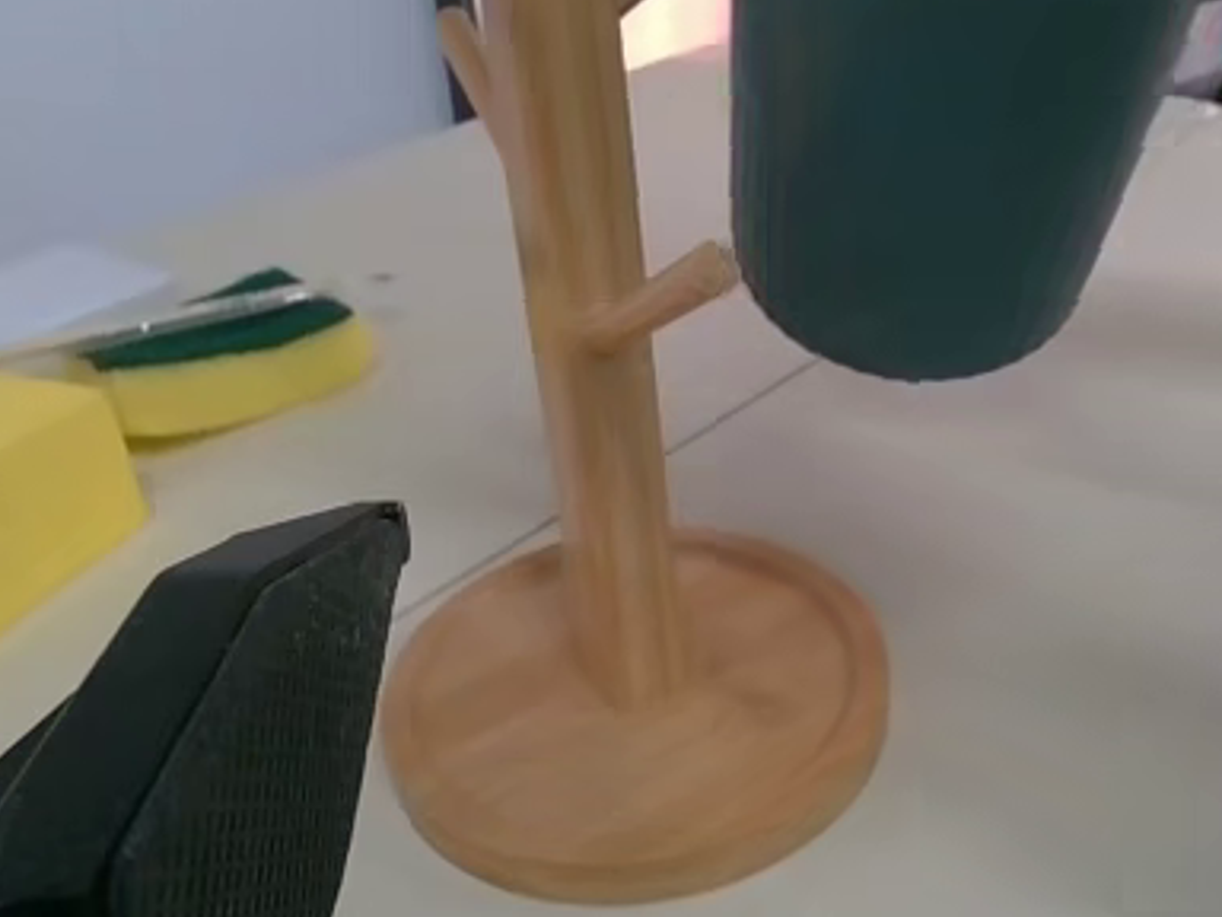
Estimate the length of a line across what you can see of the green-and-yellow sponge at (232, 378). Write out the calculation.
Physical size ≈ 3.8 cm
Edges: (219, 322), (242, 421)
Size in pixels = √((242 − 219)² + (421 − 322)²) = 102 px
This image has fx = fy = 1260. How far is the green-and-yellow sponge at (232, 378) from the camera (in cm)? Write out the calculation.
Depth = focal length × physical size / size in pixels = 1260 × 3.8 / 102 = 46.9 cm
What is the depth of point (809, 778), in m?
0.288
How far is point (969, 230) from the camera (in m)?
0.218
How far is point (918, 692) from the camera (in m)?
0.320
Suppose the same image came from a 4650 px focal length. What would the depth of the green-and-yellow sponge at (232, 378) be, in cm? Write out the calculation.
Depth = focal length × physical size / size in pixels = 4650 × 3.8 / 102 = 173.2 cm
